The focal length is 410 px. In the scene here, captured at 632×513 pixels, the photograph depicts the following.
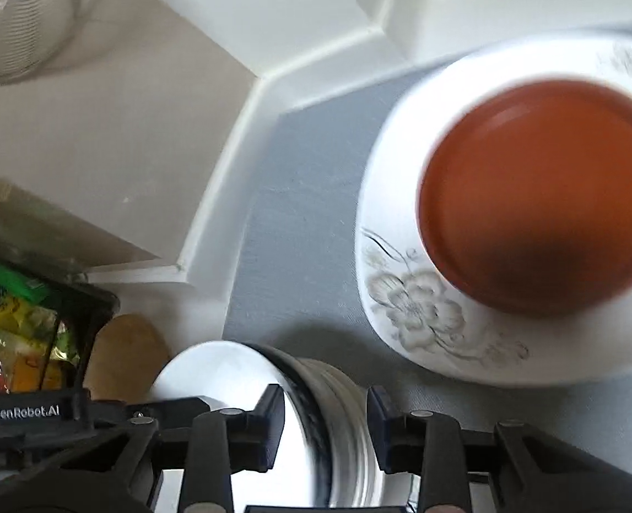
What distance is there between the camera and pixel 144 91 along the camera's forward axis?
0.310m

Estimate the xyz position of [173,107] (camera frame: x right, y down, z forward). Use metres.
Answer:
(-0.126, -0.134, 0.333)

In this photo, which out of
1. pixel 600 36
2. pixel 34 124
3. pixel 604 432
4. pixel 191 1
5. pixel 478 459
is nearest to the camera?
pixel 478 459

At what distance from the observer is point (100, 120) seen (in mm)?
283

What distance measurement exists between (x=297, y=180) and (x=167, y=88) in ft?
0.477

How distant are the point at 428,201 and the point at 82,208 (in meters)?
0.247

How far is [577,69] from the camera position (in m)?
0.188

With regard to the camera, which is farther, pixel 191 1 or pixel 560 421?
pixel 191 1

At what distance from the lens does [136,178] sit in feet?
1.016

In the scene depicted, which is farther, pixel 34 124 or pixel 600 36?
pixel 34 124

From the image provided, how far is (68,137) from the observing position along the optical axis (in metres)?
0.263

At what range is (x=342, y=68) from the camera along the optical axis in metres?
0.351

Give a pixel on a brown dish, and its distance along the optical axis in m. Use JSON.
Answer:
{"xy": [549, 199], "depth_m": 0.188}

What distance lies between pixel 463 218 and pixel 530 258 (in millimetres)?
48

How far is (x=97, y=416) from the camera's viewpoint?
0.153 m

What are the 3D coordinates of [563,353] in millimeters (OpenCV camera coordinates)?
(101, 37, 143)

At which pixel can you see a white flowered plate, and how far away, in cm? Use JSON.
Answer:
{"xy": [552, 335], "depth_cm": 15.3}

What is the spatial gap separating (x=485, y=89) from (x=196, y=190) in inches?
9.82

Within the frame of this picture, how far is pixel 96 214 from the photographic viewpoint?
11.20 inches
